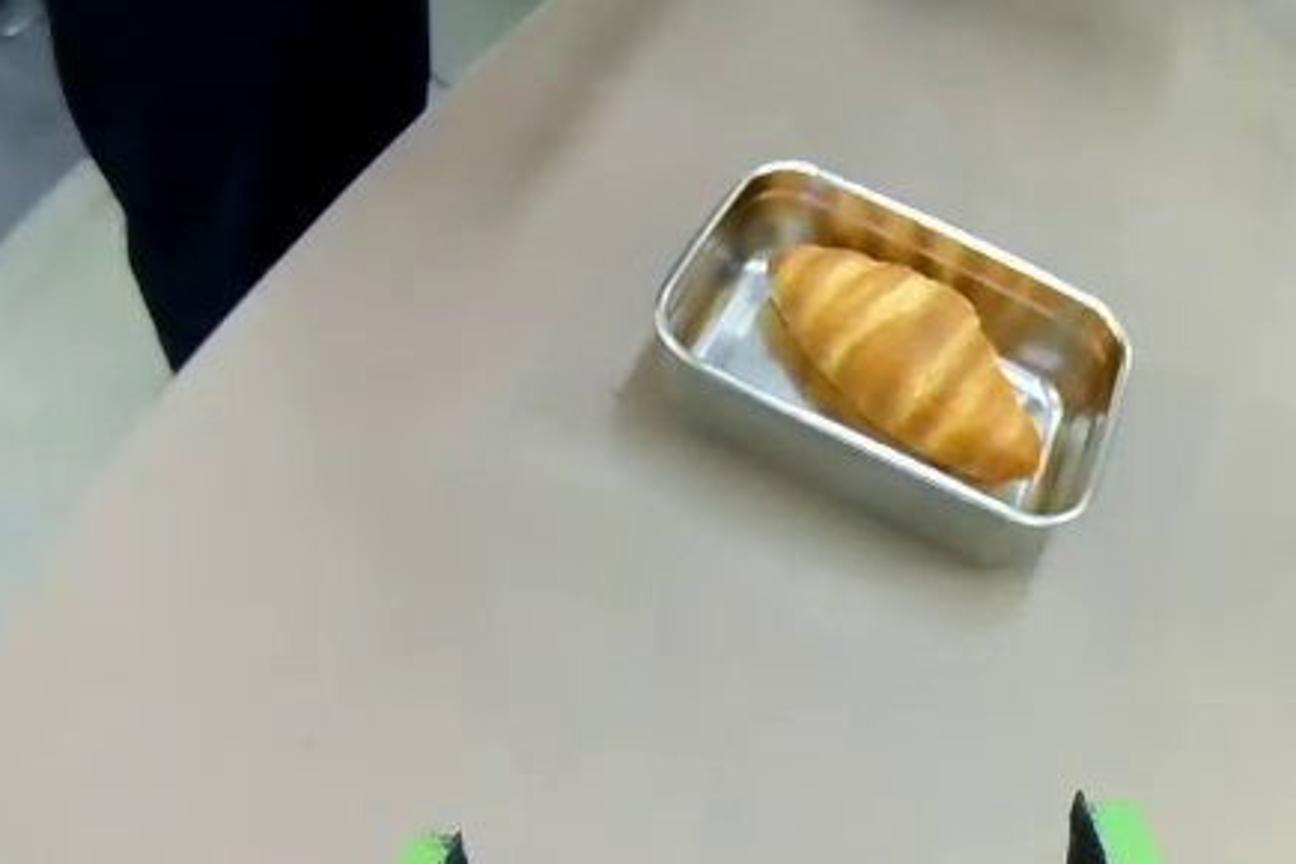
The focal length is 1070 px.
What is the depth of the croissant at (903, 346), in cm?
47.0
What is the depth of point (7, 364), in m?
1.263
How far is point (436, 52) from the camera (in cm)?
170.2
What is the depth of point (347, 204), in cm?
46.4
